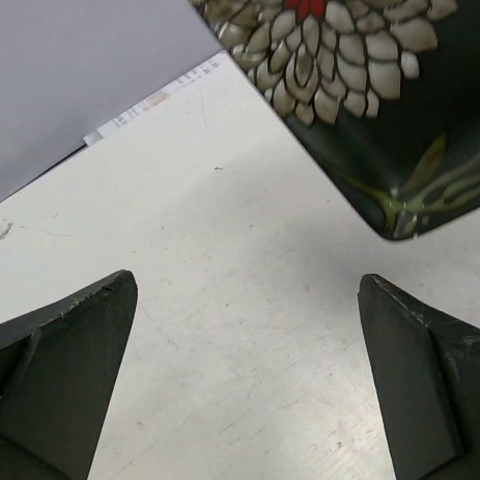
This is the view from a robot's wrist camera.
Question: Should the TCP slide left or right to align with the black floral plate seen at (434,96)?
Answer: In the photo, the black floral plate is found to the right of the gripper.

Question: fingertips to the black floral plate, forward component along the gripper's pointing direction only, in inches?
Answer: For the fingertips to be even with the black floral plate, the arm must advance 3.5 inches.

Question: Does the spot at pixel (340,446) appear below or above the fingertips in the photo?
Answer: In the photo, the spot at pixel (340,446) is below the fingertips.

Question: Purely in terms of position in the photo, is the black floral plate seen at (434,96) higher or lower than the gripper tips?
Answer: The black floral plate seen at (434,96) is higher in the photo.

